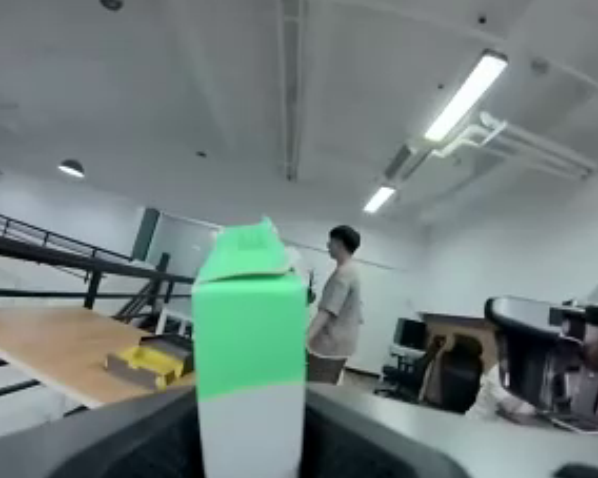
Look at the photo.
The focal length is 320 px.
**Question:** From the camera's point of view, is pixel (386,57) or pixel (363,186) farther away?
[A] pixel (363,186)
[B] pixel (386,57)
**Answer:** A

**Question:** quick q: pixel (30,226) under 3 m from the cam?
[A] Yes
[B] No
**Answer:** B

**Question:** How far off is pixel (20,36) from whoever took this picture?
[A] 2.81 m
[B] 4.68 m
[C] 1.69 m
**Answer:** A

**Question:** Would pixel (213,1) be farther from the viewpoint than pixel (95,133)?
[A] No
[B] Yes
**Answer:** A

